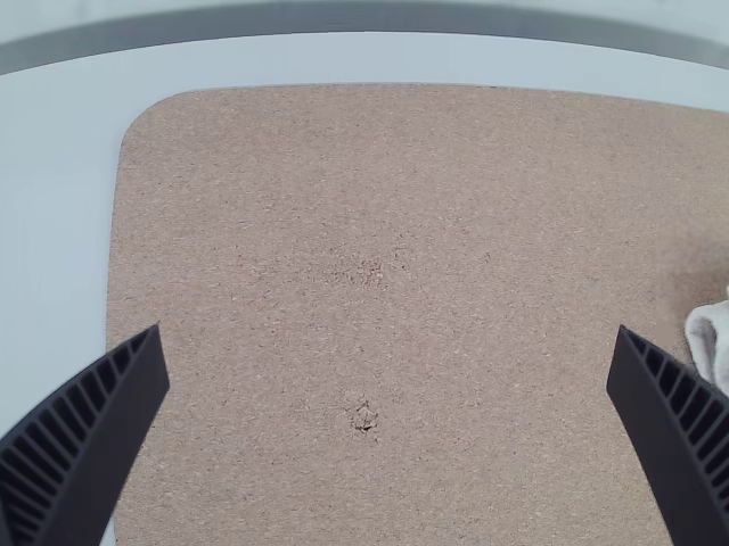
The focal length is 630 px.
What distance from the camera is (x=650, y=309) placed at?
319 mm

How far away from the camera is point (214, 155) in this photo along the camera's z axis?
31.4 centimetres

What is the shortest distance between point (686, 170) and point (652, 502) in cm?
21.2

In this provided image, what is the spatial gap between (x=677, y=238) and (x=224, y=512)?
0.948 feet

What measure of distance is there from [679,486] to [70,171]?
324 mm

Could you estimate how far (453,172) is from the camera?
0.331 m

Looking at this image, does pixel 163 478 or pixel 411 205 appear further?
pixel 411 205

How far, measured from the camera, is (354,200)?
1.033ft

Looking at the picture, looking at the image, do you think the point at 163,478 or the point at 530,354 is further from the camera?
the point at 530,354

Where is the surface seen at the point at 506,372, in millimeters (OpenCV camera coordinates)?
(54, 42, 293)

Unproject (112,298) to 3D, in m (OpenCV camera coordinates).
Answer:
(-0.135, 0.007, 0.277)

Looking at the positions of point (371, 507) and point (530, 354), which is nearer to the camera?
point (371, 507)

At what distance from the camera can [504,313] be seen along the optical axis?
0.304 meters

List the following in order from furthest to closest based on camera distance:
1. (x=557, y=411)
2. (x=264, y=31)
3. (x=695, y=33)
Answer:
(x=695, y=33) > (x=264, y=31) > (x=557, y=411)

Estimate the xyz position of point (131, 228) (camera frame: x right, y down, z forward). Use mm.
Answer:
(-132, -28, 292)

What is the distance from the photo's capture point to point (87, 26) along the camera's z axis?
0.596m

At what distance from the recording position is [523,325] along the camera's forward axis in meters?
0.303

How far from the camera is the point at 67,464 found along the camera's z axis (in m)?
0.085

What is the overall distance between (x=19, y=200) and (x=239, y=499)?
203 mm

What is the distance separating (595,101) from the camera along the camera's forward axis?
37.0 centimetres

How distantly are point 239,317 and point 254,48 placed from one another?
172mm

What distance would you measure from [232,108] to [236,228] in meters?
0.076

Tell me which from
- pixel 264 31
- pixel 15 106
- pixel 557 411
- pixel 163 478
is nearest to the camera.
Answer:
pixel 163 478
